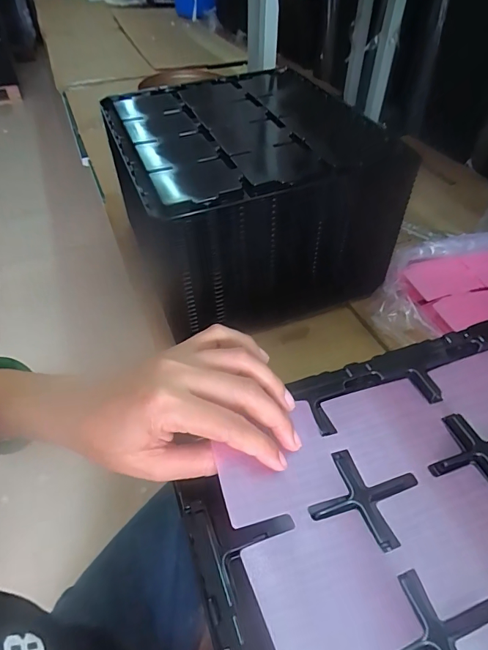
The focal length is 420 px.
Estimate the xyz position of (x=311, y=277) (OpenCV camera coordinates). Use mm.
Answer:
(93, -65, 575)

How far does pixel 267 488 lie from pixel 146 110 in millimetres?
578

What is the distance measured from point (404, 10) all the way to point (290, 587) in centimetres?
104.9

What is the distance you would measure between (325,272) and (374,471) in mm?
330

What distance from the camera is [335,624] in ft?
0.71

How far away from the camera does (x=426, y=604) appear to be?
24.6cm

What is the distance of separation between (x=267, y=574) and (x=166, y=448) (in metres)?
0.09

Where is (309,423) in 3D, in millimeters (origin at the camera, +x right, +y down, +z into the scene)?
(49, 73, 308)

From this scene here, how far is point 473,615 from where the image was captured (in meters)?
0.24

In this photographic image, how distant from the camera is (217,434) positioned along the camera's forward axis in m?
0.25

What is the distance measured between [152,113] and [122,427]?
539 mm

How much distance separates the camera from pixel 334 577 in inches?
9.29

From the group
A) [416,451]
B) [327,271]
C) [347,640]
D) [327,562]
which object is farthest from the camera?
[327,271]

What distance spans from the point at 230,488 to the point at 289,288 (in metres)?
0.36

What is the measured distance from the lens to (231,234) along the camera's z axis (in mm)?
480

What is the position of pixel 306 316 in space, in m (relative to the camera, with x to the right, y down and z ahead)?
(0.095, -0.013, 0.632)

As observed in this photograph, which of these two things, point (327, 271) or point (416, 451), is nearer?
point (416, 451)

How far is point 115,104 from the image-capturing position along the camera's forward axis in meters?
0.63

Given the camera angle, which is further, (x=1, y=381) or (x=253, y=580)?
(x=1, y=381)

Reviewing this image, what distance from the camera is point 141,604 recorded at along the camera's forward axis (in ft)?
1.61

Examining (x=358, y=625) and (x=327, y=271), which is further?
(x=327, y=271)

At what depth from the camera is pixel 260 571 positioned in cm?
22.9

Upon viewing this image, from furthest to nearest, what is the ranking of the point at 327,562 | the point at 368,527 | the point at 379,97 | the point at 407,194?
the point at 379,97 > the point at 407,194 > the point at 368,527 > the point at 327,562
